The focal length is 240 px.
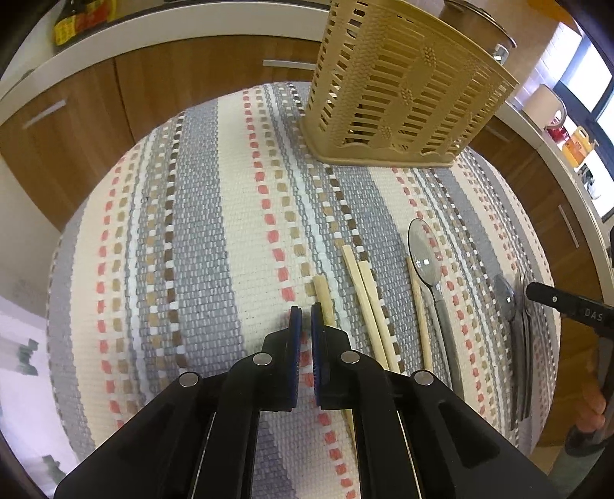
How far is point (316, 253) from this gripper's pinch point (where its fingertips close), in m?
0.04

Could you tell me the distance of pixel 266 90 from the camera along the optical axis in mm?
217

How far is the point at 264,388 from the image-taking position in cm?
6.9

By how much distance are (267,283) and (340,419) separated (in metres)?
0.09

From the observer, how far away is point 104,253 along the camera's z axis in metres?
0.12

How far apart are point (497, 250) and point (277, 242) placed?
0.751 feet

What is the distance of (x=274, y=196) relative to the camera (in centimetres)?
16.1

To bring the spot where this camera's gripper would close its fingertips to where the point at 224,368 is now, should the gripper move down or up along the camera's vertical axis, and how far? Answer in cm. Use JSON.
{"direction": "down", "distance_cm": 2.6}

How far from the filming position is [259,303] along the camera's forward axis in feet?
0.42

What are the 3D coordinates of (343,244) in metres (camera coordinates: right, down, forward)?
(0.024, -0.006, 0.156)

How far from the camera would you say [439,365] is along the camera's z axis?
13.1cm

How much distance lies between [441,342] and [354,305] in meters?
0.07

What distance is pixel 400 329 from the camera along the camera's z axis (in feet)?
0.45

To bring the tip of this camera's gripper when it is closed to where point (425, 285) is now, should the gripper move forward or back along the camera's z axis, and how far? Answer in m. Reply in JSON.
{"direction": "forward", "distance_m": 0.024}

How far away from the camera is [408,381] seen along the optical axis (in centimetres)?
6.7

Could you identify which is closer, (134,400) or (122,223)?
(134,400)

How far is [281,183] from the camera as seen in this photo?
0.17 m

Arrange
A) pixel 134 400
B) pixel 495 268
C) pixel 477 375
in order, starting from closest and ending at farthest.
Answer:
pixel 134 400
pixel 477 375
pixel 495 268

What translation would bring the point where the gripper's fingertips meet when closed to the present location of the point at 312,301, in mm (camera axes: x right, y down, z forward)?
(3, -7, 5)

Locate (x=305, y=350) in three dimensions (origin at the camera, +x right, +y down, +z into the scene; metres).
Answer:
(-0.001, 0.053, 0.124)

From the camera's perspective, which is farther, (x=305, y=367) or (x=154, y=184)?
(x=154, y=184)

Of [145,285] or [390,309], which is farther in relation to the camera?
[390,309]

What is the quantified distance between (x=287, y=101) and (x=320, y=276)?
0.20 m

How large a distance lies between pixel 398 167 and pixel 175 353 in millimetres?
233

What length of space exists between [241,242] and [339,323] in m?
0.08

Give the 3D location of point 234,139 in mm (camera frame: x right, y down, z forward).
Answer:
(-62, -98, 179)

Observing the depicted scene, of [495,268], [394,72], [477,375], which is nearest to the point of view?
[394,72]
